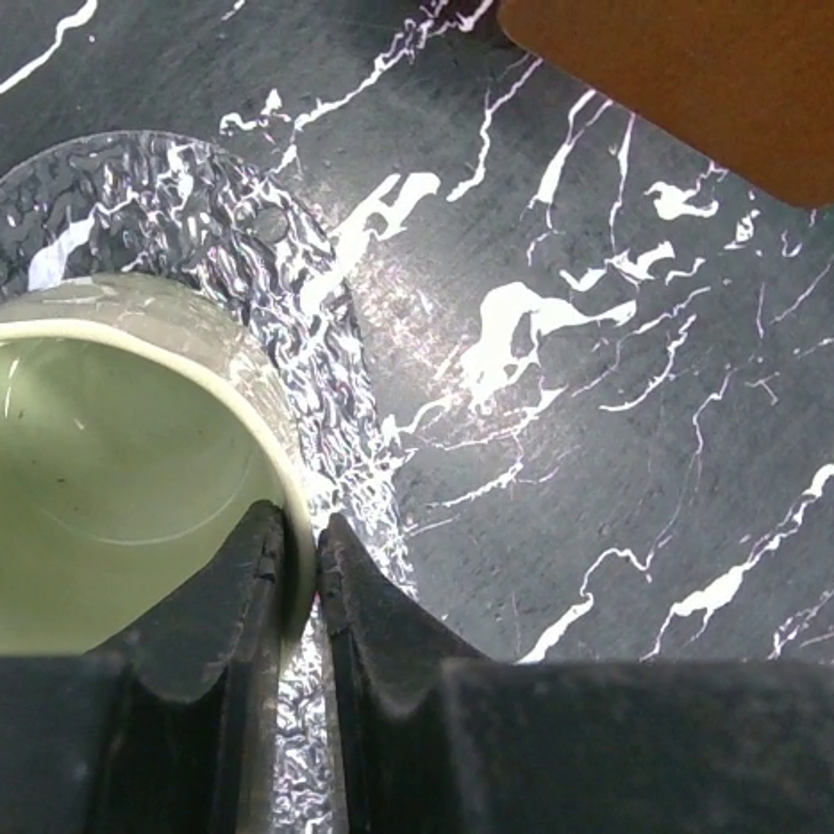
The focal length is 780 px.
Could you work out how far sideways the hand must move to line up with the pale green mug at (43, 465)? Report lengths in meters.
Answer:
0.066 m to the left
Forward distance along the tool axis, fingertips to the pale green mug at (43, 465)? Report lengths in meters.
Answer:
0.039 m
